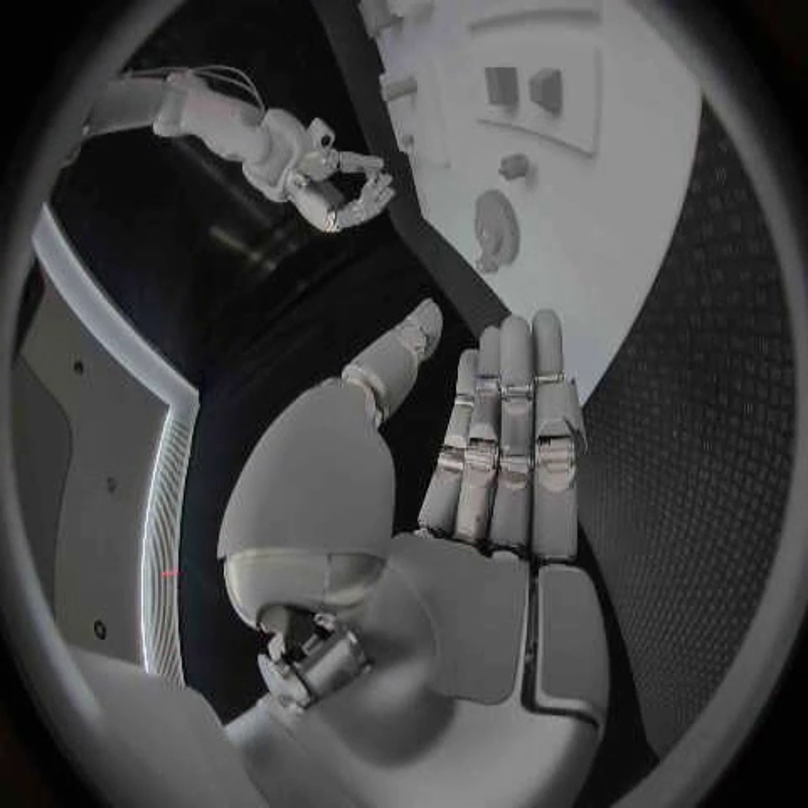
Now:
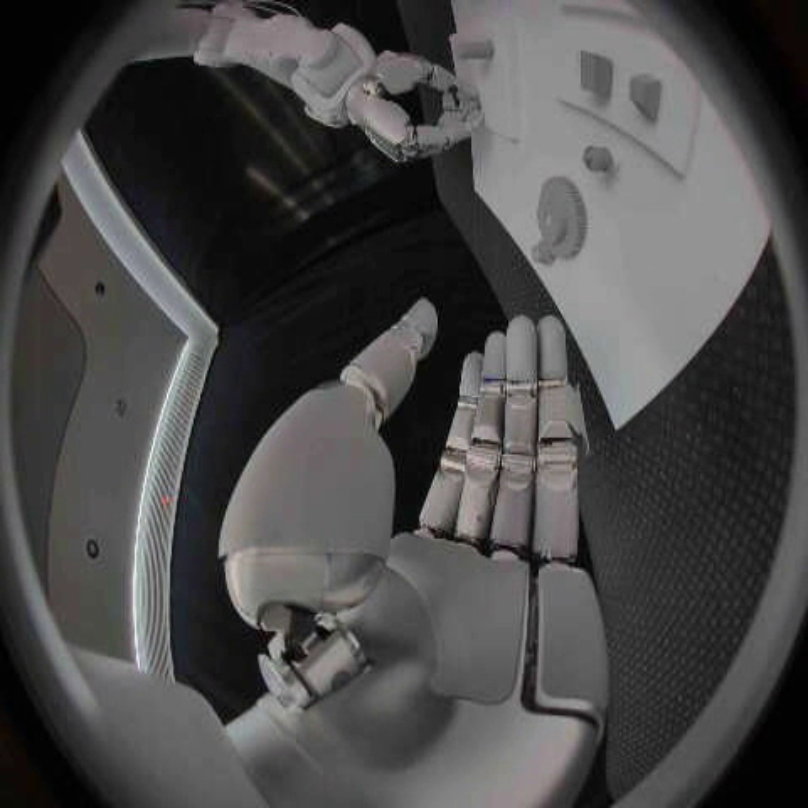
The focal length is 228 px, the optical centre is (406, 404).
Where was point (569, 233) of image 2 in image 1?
[505, 240]
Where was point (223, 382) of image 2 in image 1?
[209, 445]
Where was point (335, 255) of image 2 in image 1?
[305, 300]
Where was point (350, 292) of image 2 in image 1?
[323, 333]
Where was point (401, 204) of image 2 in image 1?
[362, 239]
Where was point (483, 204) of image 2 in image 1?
[432, 228]
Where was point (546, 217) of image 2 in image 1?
[483, 232]
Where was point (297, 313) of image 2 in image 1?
[274, 364]
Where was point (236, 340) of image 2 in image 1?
[217, 401]
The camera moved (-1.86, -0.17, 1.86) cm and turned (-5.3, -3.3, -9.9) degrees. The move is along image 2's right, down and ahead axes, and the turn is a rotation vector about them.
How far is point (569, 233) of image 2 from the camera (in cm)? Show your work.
Match in image 1: (505, 240)
Lens distortion: too large to triangulate
Depth ≈ 14.4 cm
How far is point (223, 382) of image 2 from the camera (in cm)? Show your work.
Match in image 1: (209, 445)
Lens distortion: too large to triangulate
Depth ≈ 121.0 cm
